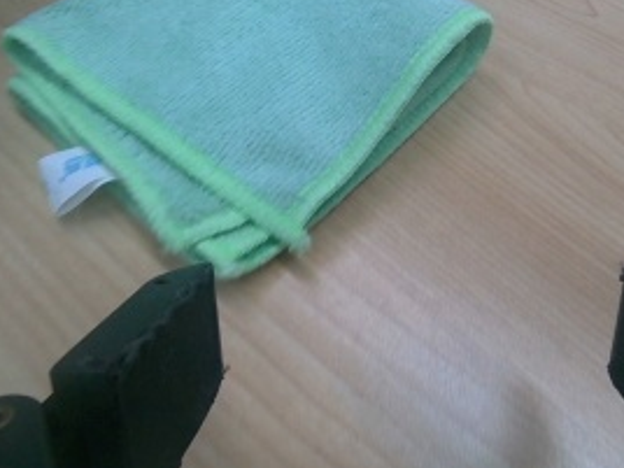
[INFO] the white tag near x=75, y=173 width (cm): 1.9
[INFO] the green microfibre cloth near x=243, y=91 z distance from camera (cm): 16.3
